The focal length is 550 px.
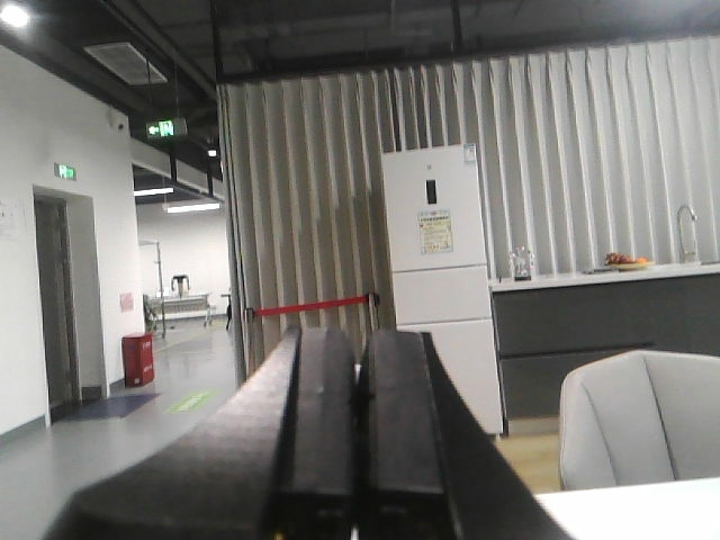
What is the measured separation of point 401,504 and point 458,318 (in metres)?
3.208

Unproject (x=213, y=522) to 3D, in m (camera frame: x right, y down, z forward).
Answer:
(-0.016, 0.030, 0.060)

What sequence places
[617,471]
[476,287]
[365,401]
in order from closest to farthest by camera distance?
[365,401], [617,471], [476,287]

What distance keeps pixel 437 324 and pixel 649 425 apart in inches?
83.51

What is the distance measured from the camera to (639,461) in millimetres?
1064

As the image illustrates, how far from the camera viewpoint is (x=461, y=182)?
10.576 feet

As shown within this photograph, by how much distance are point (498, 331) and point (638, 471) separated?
7.470ft

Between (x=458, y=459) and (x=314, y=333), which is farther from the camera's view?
(x=314, y=333)

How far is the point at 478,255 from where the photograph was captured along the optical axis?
320.4 centimetres

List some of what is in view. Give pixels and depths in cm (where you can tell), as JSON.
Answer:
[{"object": "red barrier strap", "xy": [309, 307]}, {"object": "tall white refrigerator", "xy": [438, 276], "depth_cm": 321.8}, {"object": "dark counter", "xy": [608, 326]}, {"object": "glossy white table", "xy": [641, 510], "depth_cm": 83.7}]

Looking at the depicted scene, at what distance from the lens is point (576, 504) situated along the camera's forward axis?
2.881ft

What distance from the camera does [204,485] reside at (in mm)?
65

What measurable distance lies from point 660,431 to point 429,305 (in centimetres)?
213.0

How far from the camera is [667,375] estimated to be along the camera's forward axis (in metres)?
1.128

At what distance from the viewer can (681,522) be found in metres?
0.789

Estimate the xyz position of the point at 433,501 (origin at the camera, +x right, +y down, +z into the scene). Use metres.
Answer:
(0.009, 0.032, 0.069)

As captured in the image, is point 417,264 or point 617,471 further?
point 417,264

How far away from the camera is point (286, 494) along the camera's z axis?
7.0 cm
